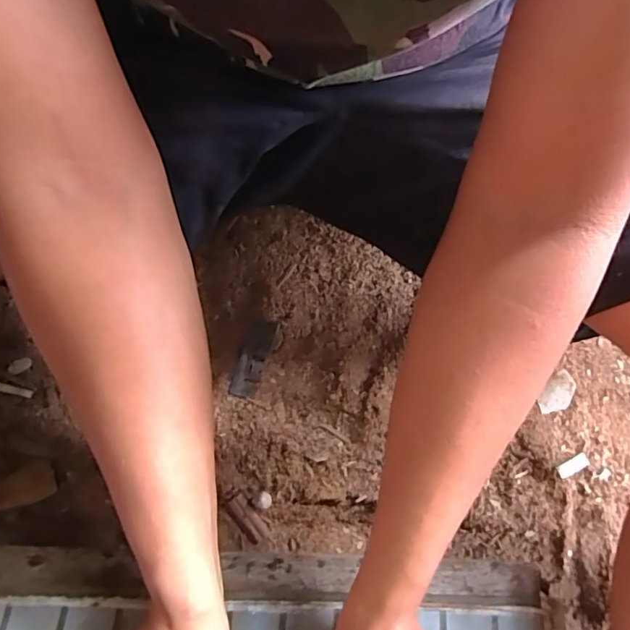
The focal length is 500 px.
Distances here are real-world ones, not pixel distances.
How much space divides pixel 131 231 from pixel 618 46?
0.24 meters

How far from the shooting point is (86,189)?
0.28 metres

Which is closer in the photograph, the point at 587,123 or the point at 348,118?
the point at 587,123

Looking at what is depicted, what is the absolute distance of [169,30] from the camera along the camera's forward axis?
33.8 cm

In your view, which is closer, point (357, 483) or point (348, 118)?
point (348, 118)

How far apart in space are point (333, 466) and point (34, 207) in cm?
30.1

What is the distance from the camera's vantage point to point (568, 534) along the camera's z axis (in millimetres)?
411

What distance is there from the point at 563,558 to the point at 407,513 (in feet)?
0.78

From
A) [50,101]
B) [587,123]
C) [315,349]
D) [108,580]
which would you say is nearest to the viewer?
[587,123]

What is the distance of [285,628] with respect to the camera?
1.210ft

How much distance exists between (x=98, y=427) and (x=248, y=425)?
0.651ft

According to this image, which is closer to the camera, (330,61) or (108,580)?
(330,61)

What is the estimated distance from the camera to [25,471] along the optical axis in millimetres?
457

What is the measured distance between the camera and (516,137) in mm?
222

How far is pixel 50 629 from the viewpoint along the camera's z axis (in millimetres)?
388

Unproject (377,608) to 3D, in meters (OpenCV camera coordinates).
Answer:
(0.038, 0.170, 0.275)

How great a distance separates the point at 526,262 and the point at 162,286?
20.0cm

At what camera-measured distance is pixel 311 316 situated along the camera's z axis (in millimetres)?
537

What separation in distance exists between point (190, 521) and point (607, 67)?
31.2 cm

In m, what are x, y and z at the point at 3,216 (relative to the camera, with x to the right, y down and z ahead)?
(-0.151, -0.047, 0.277)

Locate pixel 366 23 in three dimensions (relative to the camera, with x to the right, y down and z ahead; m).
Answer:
(0.028, -0.140, 0.254)

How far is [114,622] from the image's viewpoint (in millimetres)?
383

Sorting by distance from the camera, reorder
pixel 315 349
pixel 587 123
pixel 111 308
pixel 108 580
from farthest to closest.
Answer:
pixel 315 349 → pixel 108 580 → pixel 111 308 → pixel 587 123
